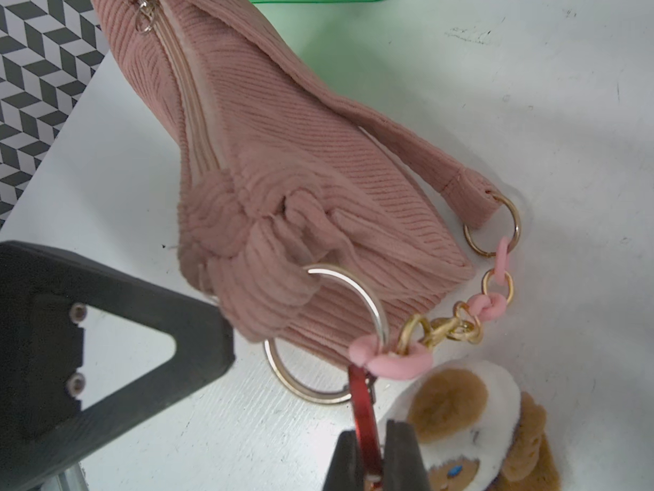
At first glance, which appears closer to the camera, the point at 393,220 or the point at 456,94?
the point at 393,220

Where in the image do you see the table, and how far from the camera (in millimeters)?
(640,179), 156 millimeters

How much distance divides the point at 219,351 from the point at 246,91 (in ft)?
0.35

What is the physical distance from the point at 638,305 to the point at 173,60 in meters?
0.22

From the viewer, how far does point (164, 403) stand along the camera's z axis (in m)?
0.10

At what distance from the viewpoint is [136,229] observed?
1.142 ft

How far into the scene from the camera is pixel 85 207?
0.42 meters

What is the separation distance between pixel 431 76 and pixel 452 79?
15mm

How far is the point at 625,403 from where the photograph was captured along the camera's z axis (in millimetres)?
141

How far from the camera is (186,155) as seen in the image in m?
0.12

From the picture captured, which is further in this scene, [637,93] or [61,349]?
[637,93]

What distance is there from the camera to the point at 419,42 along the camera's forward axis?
9.28 inches

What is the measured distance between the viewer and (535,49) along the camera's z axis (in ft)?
0.64

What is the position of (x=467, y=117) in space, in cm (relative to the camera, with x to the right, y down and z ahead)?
(8.3, -7.0, 20.5)

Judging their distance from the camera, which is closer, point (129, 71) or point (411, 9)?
point (129, 71)

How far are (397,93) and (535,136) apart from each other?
0.09 metres

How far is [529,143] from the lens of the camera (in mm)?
184

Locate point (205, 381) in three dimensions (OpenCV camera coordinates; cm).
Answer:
(-3.3, 3.5, 10.1)
